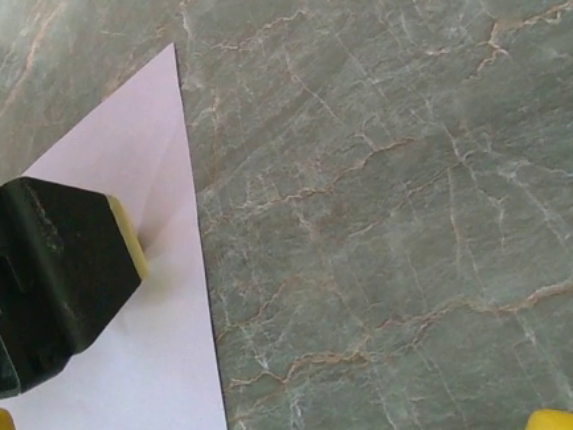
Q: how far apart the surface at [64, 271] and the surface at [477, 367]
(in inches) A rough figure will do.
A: 5 inches
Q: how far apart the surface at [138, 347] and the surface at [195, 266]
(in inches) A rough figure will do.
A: 2 inches
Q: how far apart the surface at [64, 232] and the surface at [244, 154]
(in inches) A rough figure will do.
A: 3 inches
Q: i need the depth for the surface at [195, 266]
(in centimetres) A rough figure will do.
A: 20 centimetres
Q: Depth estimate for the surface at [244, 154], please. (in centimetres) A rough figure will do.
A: 19 centimetres
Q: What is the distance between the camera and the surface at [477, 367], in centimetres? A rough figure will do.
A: 13 centimetres
